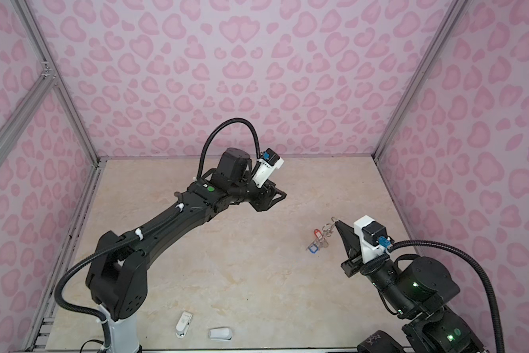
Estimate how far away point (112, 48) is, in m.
0.91
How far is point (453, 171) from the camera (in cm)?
88.5
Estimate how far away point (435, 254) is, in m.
0.96
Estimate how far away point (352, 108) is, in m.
1.09
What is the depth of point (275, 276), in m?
0.91
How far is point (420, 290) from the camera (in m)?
0.47
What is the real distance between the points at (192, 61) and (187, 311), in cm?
76.4
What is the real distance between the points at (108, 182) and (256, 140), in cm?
72.6
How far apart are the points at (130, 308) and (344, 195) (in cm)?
88.1
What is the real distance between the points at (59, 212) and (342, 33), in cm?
108.8
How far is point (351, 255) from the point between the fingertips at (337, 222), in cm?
7.7
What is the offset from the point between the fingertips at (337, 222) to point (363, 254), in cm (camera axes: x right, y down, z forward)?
0.9, 4.6, -10.1
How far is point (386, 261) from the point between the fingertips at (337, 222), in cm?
12.5
